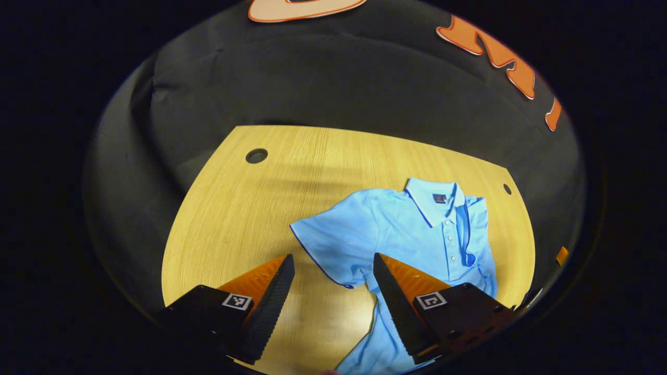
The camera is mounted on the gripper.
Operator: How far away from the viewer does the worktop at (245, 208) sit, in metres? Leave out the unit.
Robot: 0.280
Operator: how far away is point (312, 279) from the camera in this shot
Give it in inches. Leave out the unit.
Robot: 8.6
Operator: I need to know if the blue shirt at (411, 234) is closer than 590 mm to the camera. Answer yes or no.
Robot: yes
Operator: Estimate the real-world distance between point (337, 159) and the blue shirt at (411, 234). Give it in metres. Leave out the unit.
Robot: 0.239
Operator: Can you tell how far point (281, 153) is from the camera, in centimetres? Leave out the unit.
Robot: 37.1
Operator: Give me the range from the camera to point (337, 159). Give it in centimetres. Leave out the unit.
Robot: 37.1
